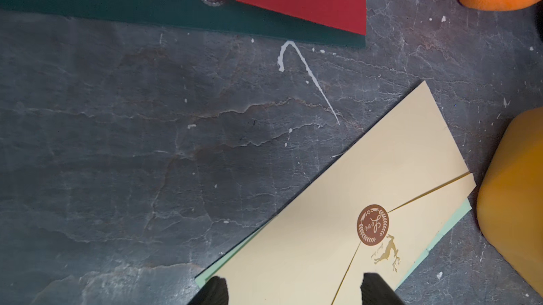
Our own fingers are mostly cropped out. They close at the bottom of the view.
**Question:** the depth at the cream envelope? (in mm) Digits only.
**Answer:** 171

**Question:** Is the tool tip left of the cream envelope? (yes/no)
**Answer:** yes

